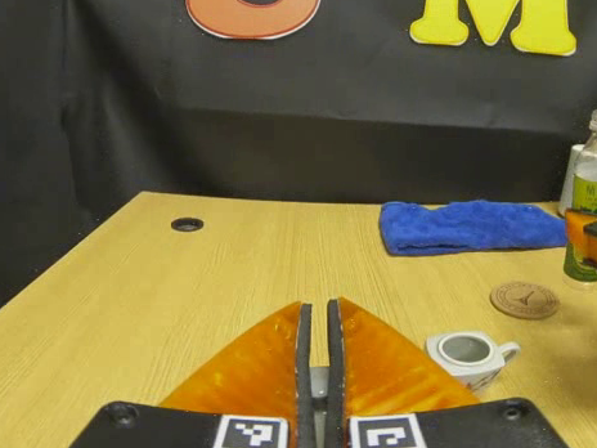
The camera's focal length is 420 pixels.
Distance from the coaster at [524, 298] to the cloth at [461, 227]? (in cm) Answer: 19.5 centimetres
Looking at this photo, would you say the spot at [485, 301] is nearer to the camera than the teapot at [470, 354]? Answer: no
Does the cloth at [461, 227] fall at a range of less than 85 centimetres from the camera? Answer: yes
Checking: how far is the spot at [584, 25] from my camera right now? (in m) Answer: 0.567 metres
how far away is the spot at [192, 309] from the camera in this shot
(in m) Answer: 0.439 metres
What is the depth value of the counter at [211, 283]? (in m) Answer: 0.494 metres
